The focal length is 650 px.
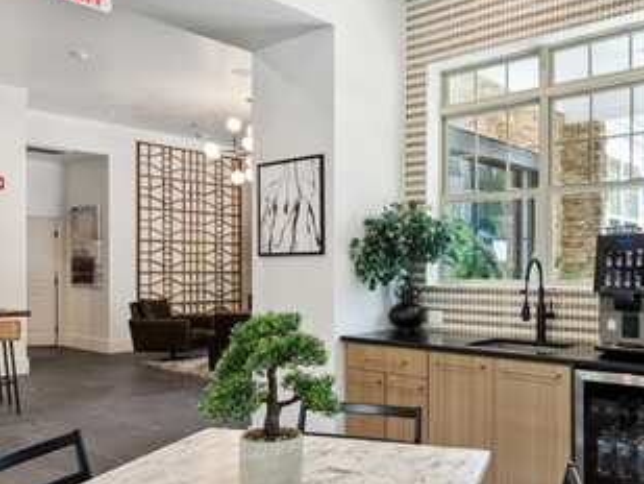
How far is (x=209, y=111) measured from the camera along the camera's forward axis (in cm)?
935

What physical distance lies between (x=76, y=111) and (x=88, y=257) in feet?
7.84

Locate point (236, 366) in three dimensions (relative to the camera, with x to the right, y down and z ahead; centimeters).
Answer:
(-20, 31, 164)

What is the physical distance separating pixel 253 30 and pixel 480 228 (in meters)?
2.05

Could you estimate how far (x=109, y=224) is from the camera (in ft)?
34.1

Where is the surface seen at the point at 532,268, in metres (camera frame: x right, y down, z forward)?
(1.38, 0.17, 4.08)

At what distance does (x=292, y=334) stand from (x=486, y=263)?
3060mm

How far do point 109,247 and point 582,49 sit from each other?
8.13m

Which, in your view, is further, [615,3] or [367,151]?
[367,151]

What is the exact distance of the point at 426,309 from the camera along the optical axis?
176 inches

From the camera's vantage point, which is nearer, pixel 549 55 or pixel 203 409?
pixel 203 409

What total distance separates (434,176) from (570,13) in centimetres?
141

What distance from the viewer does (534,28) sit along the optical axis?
407 centimetres

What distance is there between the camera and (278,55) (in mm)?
4684

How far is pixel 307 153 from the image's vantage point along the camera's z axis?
14.7 feet

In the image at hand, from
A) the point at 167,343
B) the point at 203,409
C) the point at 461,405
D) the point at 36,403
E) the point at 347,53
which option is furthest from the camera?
the point at 167,343

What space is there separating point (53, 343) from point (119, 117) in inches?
161

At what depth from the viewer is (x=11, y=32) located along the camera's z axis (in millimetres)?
6475

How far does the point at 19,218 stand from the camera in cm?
854

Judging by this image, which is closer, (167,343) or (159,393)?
(159,393)

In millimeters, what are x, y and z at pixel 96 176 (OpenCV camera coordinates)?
(-3410, -994, 10676)

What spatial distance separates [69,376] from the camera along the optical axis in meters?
8.42

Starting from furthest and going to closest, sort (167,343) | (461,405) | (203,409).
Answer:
(167,343), (461,405), (203,409)
